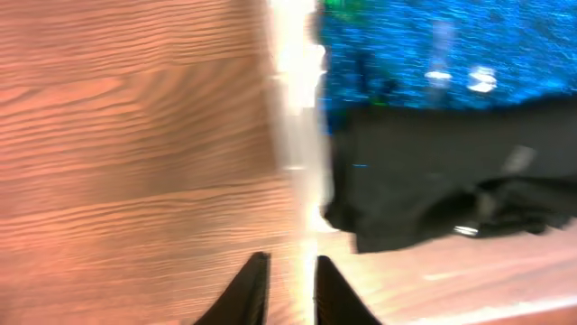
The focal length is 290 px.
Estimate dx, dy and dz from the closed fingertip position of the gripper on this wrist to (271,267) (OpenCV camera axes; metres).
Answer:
(-0.021, 0.088, 0.247)

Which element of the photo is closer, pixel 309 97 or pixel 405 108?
pixel 405 108

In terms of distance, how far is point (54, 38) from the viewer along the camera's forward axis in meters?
0.26

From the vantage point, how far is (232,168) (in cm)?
30.6

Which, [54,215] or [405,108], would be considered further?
[54,215]

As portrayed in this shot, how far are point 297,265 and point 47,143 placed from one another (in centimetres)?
29.1

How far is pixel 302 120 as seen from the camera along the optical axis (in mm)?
297

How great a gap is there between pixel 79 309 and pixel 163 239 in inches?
5.44

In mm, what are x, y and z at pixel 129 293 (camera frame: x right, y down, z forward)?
(-188, 152, 338)

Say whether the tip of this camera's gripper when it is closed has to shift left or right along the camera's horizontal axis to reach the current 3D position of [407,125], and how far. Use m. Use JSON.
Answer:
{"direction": "right", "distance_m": 0.088}

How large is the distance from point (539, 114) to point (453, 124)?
0.229ft

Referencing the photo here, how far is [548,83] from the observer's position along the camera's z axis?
22.3 centimetres

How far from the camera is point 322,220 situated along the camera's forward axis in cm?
32.9

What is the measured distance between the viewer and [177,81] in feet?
0.92

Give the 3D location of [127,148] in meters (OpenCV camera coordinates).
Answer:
(-0.164, -0.015, 0.294)

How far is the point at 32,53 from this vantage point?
0.869 feet

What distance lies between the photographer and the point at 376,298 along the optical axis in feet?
1.20

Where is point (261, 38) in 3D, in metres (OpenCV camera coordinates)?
(-0.028, -0.117, 0.274)

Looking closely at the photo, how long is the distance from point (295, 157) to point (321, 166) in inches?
1.17

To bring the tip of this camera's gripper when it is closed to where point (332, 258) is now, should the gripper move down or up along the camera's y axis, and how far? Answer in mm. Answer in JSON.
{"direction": "down", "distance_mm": 78}

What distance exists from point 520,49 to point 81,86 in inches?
14.67

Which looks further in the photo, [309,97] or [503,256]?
[503,256]

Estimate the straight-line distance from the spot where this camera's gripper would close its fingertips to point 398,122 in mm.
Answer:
160

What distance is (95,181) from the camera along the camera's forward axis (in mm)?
300

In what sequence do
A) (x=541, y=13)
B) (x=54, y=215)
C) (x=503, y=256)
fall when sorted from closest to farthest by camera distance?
(x=541, y=13), (x=54, y=215), (x=503, y=256)

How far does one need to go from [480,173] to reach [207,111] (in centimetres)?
24.7

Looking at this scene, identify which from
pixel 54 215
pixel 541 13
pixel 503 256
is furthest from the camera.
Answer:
pixel 503 256
